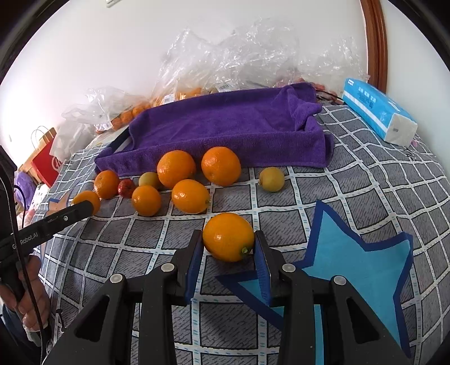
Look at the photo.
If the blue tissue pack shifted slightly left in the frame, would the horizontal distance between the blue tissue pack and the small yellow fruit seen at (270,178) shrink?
Yes.

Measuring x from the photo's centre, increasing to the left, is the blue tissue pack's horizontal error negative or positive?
Negative.

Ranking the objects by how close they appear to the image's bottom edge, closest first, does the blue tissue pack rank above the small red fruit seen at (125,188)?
No.

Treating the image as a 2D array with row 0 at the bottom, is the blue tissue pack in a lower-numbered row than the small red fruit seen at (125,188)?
No.

